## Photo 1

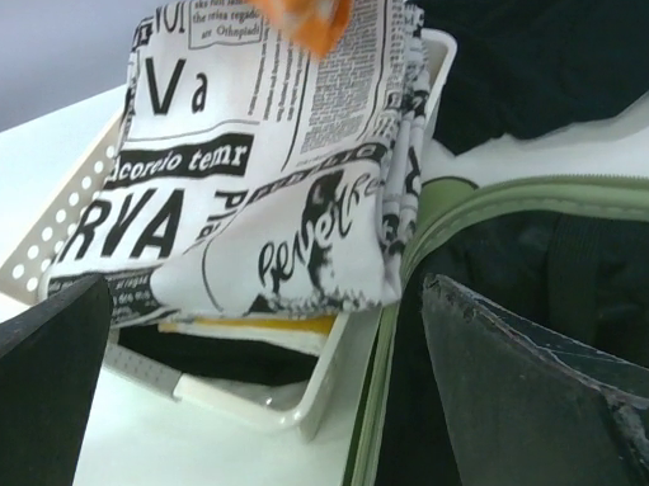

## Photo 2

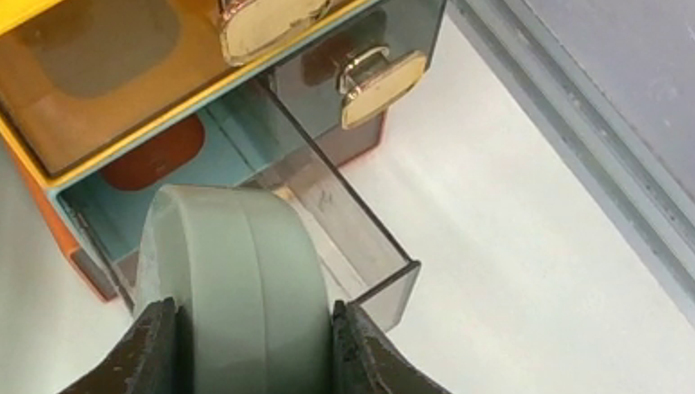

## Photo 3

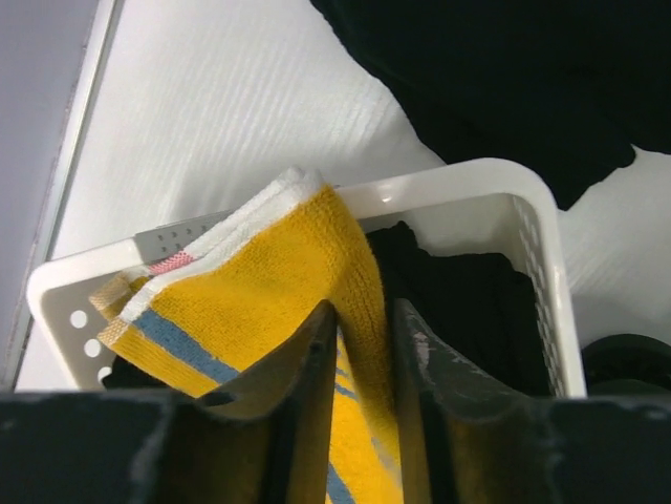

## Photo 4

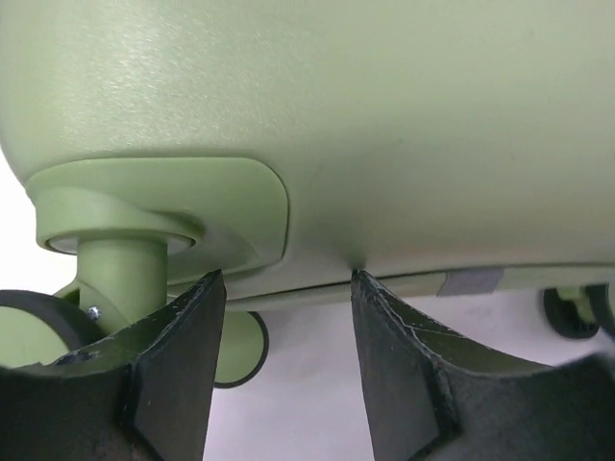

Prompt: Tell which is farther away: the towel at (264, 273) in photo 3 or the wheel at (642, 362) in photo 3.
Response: the wheel

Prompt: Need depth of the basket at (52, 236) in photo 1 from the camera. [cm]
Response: approx. 34.0 cm

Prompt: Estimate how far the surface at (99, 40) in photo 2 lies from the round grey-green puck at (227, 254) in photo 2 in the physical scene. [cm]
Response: approx. 9.2 cm

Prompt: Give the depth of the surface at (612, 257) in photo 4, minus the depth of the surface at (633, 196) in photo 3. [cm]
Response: -2.8 cm

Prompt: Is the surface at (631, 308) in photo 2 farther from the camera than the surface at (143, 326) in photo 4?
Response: yes

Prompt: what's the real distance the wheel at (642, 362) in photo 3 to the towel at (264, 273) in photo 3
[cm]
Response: approx. 17.2 cm

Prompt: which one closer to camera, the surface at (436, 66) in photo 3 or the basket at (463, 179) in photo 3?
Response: the basket at (463, 179) in photo 3

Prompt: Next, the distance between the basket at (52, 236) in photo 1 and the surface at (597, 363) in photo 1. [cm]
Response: approx. 33.2 cm

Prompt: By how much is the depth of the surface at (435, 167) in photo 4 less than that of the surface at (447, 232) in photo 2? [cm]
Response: 28.4 cm

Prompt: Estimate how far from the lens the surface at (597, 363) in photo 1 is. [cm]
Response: approx. 9.1 cm

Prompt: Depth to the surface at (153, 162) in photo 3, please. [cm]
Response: approx. 25.9 cm

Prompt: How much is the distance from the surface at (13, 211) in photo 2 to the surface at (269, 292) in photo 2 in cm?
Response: approx. 30.1 cm

